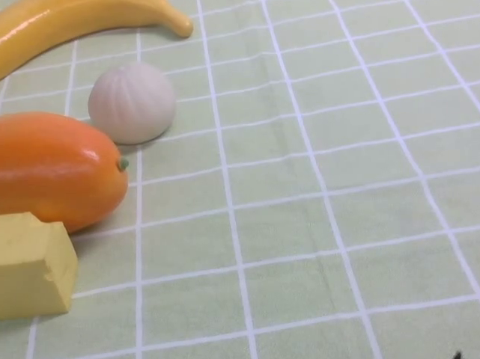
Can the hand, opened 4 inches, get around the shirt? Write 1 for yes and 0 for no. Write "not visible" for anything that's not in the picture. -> not visible
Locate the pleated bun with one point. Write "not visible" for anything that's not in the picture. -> (132, 103)
